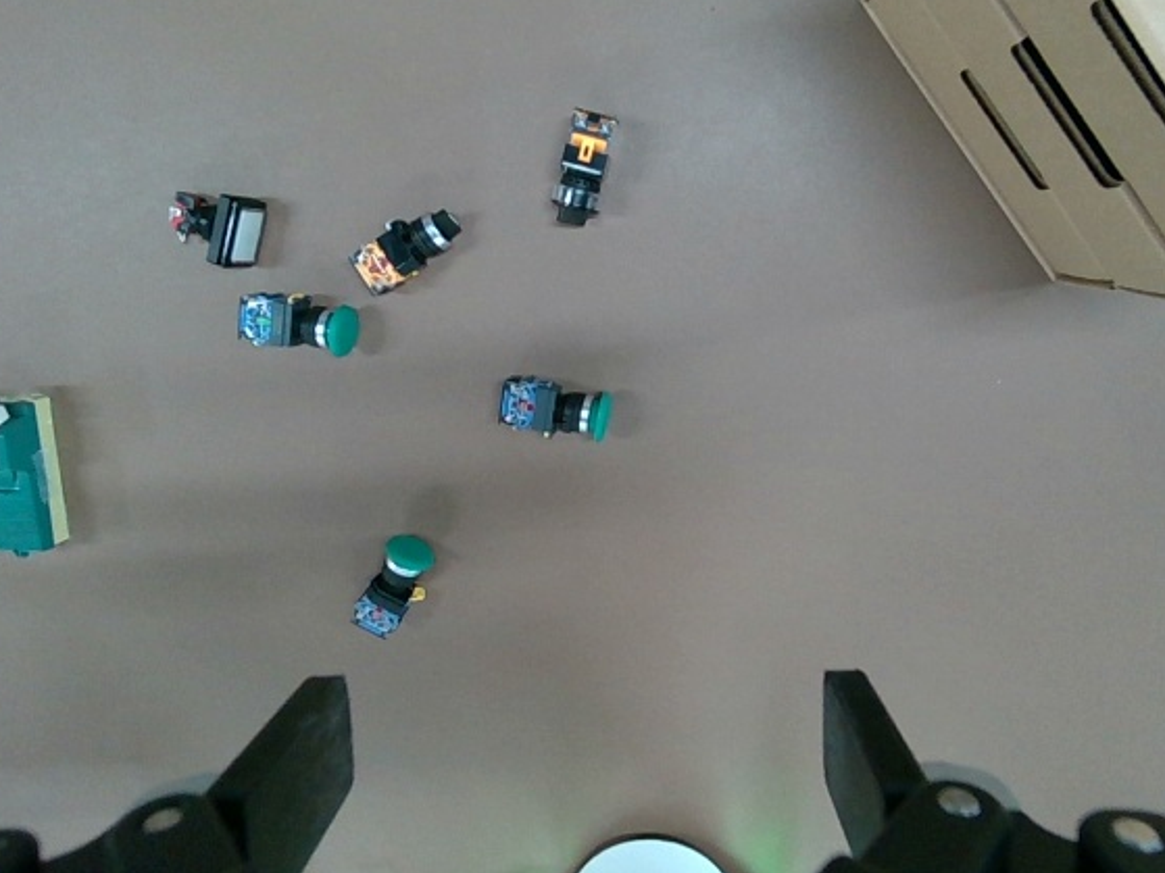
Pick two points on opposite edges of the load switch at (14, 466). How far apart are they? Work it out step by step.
Physical size ≈ 12.4 cm
Edges: (5, 399), (27, 555)
Apparent size = √((27 − 5)² + (555 − 399)²) = 158 px
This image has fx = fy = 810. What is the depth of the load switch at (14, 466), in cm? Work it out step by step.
Distance = focal length × physical size ÷ apparent size = 810 × 12.4 ÷ 158 = 63.6 cm
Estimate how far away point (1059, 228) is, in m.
0.504
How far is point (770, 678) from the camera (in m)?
0.654
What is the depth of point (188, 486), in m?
0.641
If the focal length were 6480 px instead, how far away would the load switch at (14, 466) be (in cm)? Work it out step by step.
Distance = focal length × physical size ÷ apparent size = 6480 × 12.4 ÷ 158 = 508.6 cm
